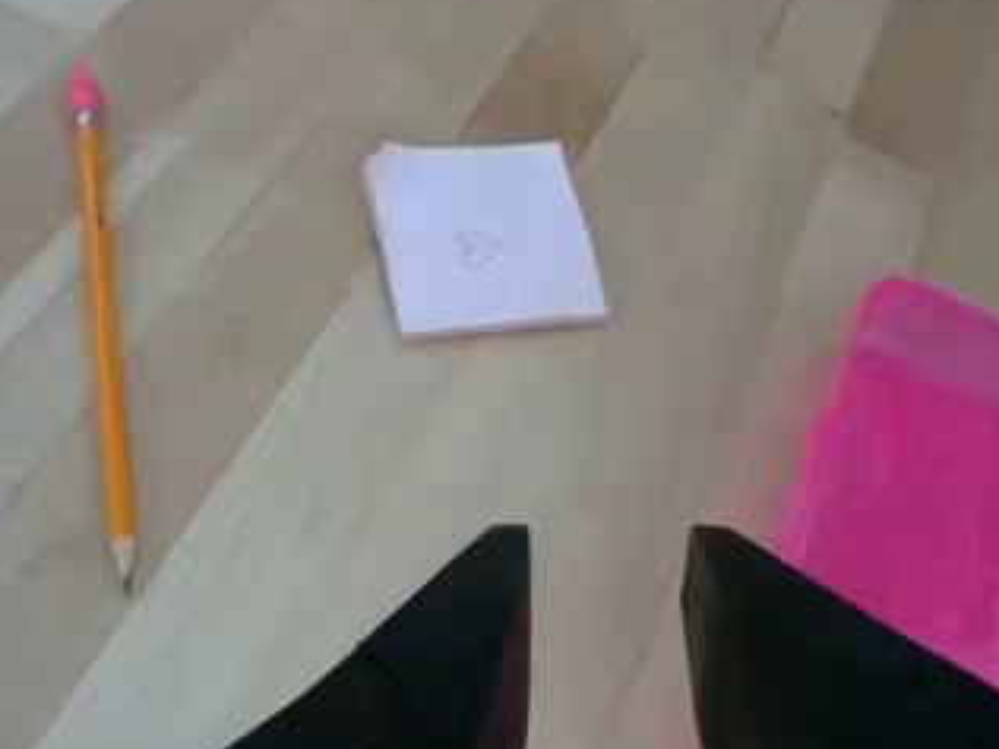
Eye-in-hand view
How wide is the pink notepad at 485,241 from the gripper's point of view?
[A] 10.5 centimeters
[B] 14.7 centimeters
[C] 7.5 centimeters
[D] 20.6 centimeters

C

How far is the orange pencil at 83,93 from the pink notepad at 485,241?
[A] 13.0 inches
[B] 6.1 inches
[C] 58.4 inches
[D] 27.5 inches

B

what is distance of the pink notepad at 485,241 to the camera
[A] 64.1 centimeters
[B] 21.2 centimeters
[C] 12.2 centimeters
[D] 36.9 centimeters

D

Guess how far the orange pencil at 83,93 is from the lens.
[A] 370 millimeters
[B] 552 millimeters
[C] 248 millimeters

A

